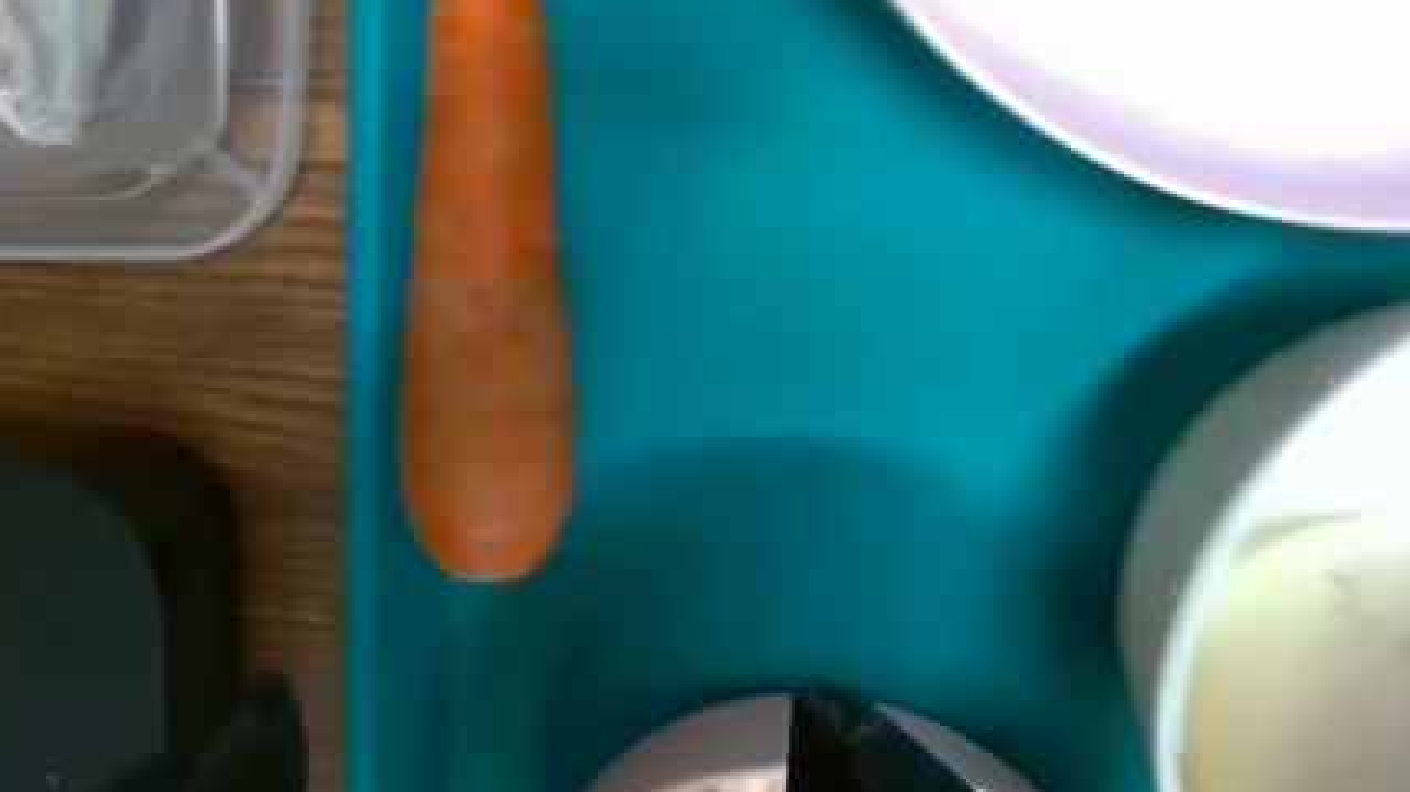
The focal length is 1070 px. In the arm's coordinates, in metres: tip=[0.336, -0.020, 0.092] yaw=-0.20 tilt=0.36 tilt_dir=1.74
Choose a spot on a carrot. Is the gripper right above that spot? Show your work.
Carrot: at (484, 359)
Spot straight below the gripper: (617, 474)
Gap right in the image ≈ -0.018 m
Gap up in the image ≈ 0.024 m
Image right, in the arm's axes = (cos(yaw), sin(yaw)) = (cos(-0.20), sin(-0.20)) = (0.980, -0.199)
Image up, in the arm's axes = (-sin(yaw), cos(yaw)) = (0.199, 0.980)
Move = gap right × image right + gap up × image up = -0.018 × (0.980, -0.199) + 0.024 × (0.199, 0.980) = (-0.013, 0.027) m
Goal = tip + move = (0.336, -0.020) + (-0.013, 0.027) = (0.323, 0.007) m
Distance to move = √((-0.013)² + 0.027²) = 0.030 m
Lined up (within 0.02 m)? 0.030 ≥ 0.02, so no
